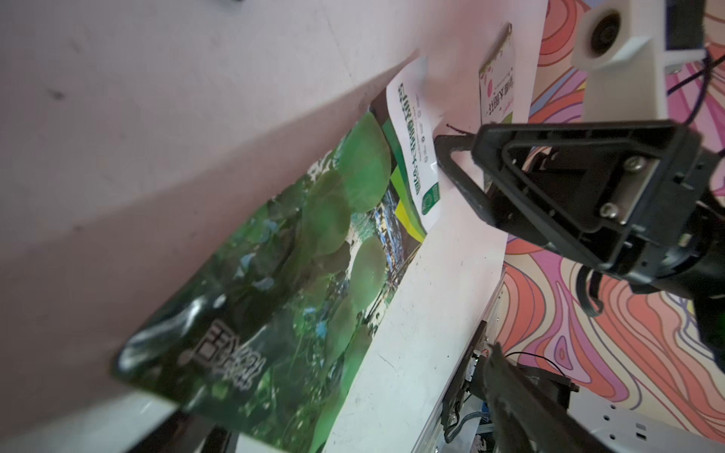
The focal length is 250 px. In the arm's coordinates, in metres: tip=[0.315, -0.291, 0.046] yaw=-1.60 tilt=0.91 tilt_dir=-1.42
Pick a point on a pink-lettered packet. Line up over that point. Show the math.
Pink-lettered packet: pixel (499, 90)
Going straight down, the gripper lands at: (307, 326)
Error right in the image ≈ 0.276 m
Error up in the image ≈ 0.118 m
Image right, in the arm's axes = (cos(yaw), sin(yaw)) = (cos(-1.60), sin(-1.60)) = (-0.029, -1.000)
Image up, in the arm's axes = (-sin(yaw), cos(yaw)) = (1.000, -0.029)
Move = error right × image right + error up × image up = 0.276 × (-0.029, -1.000) + 0.118 × (1.000, -0.029) = (0.110, -0.279) m
New position = tip + move = (0.315, -0.291) + (0.110, -0.279) = (0.425, -0.570) m
Distance to move = √(0.110² + (-0.279)²) = 0.300 m
Already lined up (within 0.02 m)? 0.300 ≥ 0.02, so no
